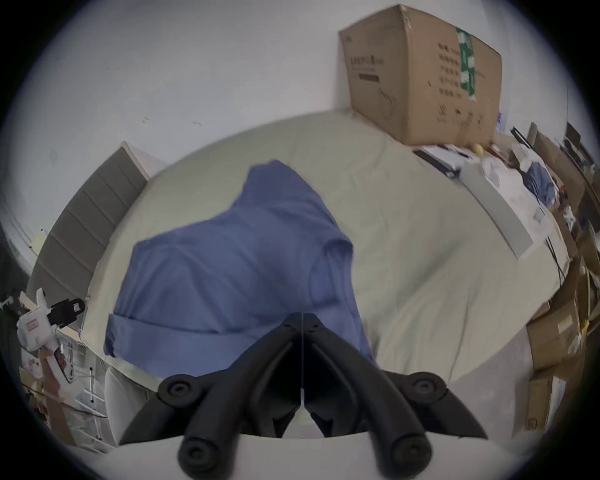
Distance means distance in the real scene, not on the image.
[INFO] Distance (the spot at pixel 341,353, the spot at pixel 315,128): 80.8 cm
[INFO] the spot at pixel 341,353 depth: 6.4 cm
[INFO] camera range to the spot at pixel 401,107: 40.8 cm
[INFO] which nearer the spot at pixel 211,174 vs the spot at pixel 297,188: the spot at pixel 297,188
